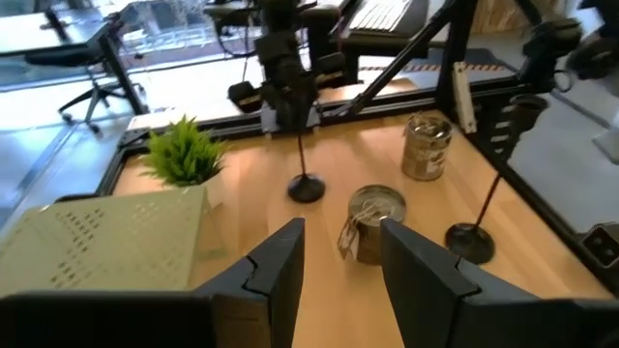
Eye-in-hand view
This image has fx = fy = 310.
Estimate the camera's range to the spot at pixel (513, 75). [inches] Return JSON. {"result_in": 32}
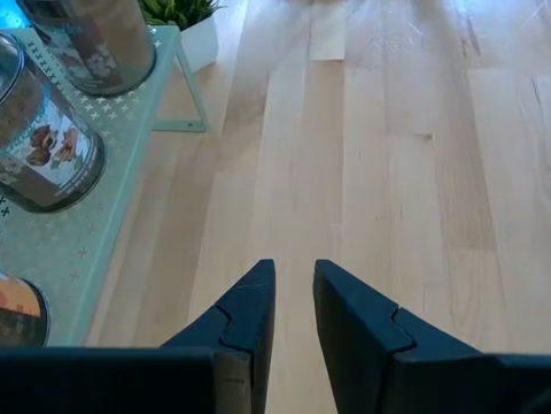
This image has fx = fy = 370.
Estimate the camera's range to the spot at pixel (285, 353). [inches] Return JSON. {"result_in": 13}
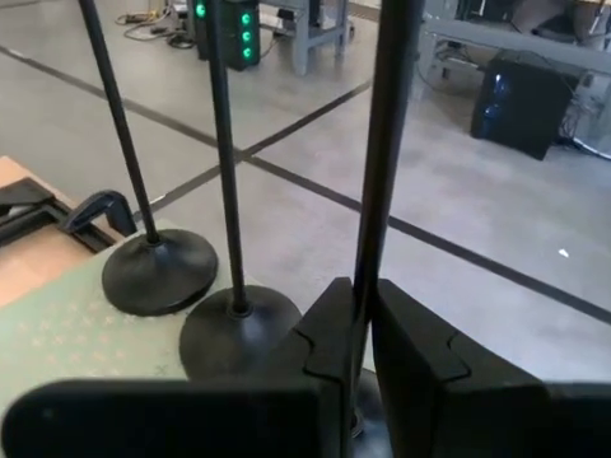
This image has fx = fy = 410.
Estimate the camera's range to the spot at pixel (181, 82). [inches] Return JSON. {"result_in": 120}
